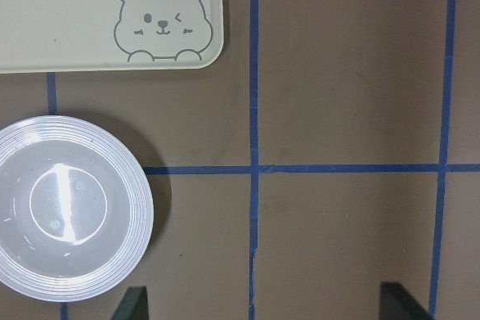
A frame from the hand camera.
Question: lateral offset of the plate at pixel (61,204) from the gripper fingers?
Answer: 0.224 metres left.

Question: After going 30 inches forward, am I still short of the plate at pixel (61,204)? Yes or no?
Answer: No.

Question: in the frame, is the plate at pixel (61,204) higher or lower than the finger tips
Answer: Higher.

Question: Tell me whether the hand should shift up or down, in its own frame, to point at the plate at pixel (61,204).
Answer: Down.

